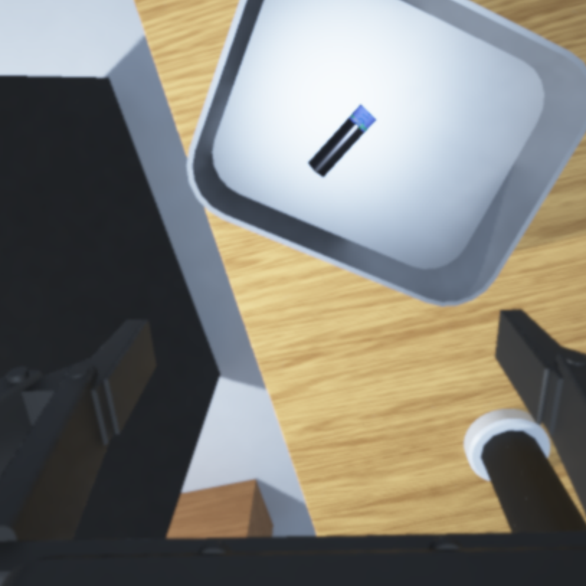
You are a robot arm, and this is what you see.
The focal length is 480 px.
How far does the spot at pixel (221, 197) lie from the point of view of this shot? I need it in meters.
~0.412 m.
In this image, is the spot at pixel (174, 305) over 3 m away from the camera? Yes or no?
No.
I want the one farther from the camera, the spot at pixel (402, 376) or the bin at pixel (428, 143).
The spot at pixel (402, 376).
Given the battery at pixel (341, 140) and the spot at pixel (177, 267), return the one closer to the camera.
The battery at pixel (341, 140).
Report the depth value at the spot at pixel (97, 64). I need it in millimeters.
~1086 mm.
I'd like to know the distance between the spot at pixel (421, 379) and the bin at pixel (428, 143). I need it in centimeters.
~25.5 cm.
